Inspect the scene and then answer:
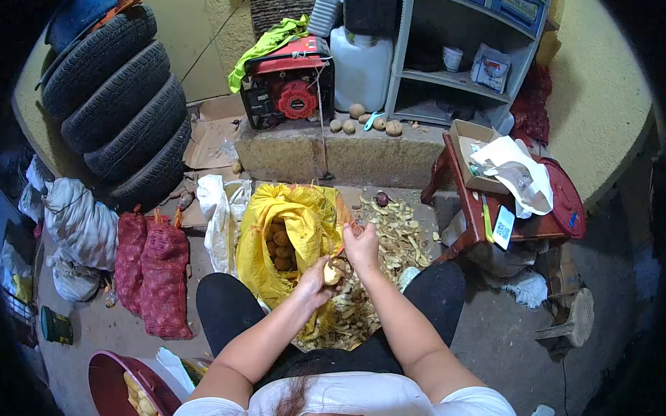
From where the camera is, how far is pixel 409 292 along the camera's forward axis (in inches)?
19.24

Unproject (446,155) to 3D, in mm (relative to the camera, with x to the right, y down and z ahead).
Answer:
(469, -218, 814)

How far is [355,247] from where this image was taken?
0.410 metres

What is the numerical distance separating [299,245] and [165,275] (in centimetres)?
74.7

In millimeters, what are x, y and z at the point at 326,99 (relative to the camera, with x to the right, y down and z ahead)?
(-25, -445, 833)

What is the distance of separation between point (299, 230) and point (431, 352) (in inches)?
14.52

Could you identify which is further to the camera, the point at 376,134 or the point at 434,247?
the point at 434,247

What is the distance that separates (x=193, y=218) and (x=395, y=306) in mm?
1003

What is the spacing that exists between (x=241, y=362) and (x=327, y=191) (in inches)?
24.52

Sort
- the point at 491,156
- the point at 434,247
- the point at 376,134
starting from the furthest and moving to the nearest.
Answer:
1. the point at 434,247
2. the point at 376,134
3. the point at 491,156

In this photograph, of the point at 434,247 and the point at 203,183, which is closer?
the point at 203,183

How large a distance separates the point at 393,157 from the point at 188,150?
1.049m

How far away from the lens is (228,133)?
1145mm

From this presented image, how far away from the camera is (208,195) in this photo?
72.0 cm

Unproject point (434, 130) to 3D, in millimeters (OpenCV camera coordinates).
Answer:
(449, -342, 866)

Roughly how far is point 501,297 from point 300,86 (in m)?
1.312

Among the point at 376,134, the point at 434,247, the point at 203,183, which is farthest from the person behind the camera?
the point at 434,247

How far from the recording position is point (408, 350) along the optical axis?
30.3 centimetres

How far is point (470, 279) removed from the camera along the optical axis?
80.6 cm

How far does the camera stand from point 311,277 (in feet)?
1.272

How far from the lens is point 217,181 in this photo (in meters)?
0.751

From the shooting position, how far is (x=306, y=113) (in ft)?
2.765

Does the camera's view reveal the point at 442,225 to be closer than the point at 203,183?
No
